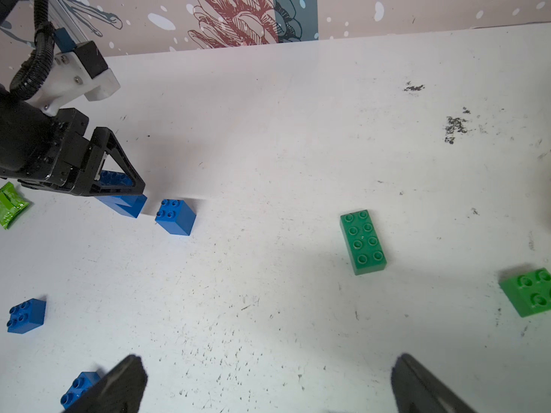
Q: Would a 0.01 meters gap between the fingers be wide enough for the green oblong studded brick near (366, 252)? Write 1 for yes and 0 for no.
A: 0
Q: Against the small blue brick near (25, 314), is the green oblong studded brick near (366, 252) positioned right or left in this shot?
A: right
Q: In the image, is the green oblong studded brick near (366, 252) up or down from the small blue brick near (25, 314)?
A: up
